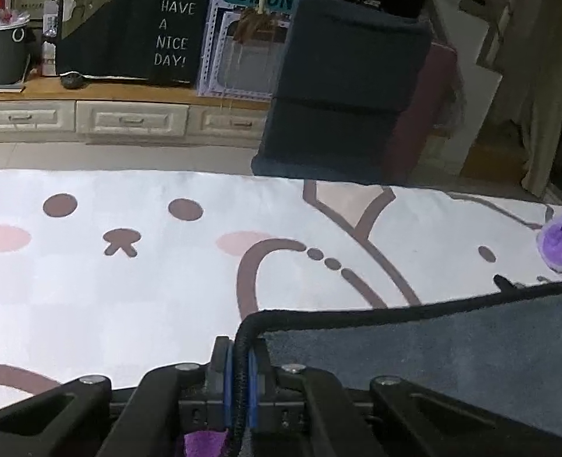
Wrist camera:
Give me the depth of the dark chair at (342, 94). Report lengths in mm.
1020 mm

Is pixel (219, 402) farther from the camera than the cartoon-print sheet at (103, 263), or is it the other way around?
the cartoon-print sheet at (103, 263)

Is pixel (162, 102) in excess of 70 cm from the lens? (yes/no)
yes

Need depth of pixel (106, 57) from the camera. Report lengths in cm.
163.2 cm

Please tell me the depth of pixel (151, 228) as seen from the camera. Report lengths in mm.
277 mm

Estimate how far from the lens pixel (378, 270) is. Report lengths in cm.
30.4 cm

